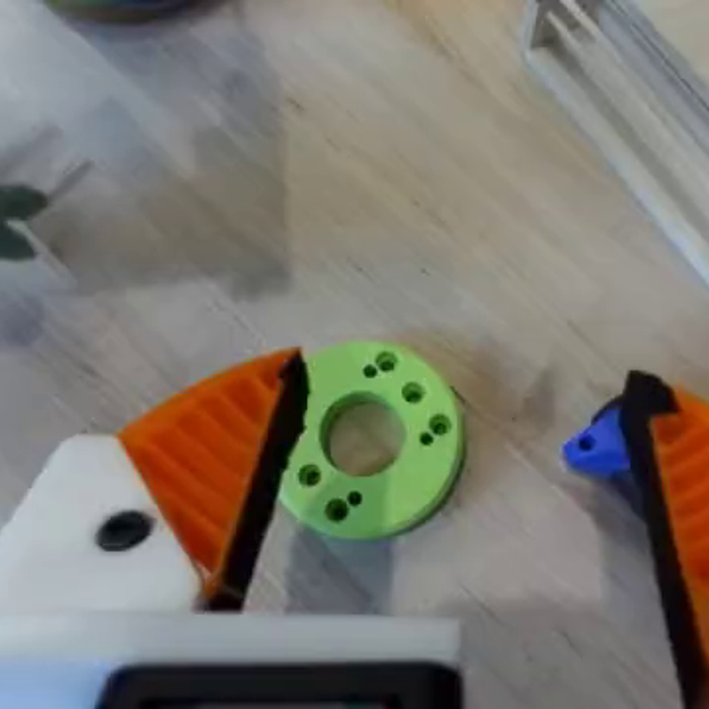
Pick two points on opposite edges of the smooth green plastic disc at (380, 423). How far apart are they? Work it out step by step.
Real size ≈ 8.6 cm
Endpoints: (359, 538), (396, 345)
Apparent size = √((396 - 359)² + (538 - 345)²) = 197 px
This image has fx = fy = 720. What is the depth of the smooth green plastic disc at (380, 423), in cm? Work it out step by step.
Depth = focal length × real size / apparent size = 720 × 8.6 / 197 = 31.4 cm
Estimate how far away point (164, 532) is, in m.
0.147
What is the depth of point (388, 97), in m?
0.399
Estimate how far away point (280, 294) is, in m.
0.357
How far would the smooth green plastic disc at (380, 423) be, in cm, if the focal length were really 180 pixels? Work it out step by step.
Depth = focal length × real size / apparent size = 180 × 8.6 / 197 = 7.9 cm
